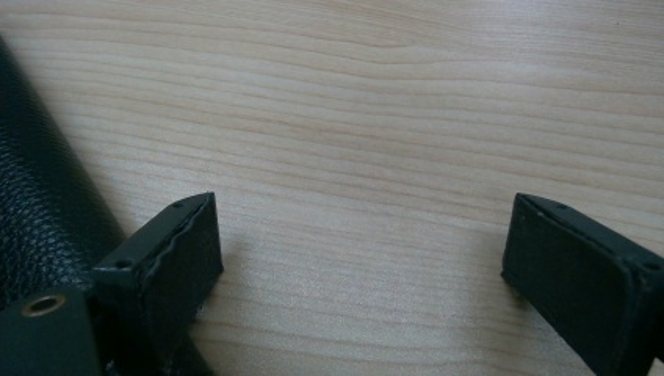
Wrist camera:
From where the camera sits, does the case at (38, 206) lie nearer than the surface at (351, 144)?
Yes
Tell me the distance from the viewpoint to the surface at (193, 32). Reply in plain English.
The distance between the camera and the surface at (193, 32) comes out to 14.9 cm.
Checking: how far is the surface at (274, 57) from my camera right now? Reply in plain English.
Seen from the camera, the surface at (274, 57) lies at a depth of 14.0 cm.
